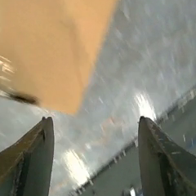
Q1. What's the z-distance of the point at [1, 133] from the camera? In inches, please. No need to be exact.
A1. From where the picture was taken, the point at [1, 133] is about 10 in away.

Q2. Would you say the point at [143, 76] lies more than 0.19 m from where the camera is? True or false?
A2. True.

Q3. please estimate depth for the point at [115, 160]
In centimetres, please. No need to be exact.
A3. The camera is separated from the point at [115, 160] by 32 cm.

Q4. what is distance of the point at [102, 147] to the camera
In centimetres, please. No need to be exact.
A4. The camera is separated from the point at [102, 147] by 30 cm.

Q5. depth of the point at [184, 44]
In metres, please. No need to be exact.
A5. Looking through the camera, the point at [184, 44] is about 0.33 m away.

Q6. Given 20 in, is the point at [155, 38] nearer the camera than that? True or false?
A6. True.

